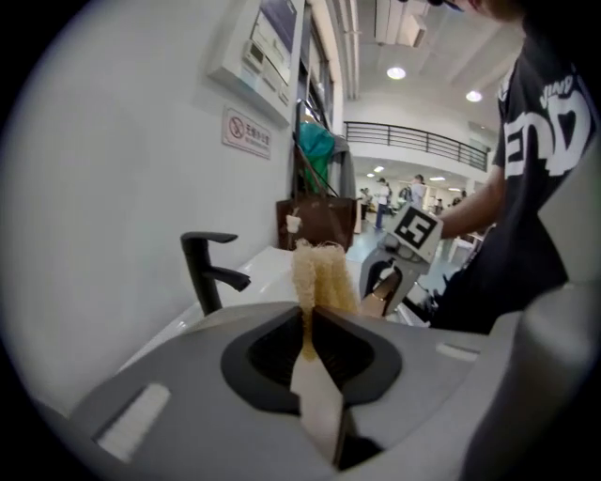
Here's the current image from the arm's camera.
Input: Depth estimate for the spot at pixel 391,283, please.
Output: about 24.6 cm
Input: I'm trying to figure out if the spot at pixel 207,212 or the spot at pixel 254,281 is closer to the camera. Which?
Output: the spot at pixel 207,212
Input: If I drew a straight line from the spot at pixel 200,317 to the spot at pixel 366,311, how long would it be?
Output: about 32.1 cm
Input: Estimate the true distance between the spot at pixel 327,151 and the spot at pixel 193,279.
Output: about 83.9 cm
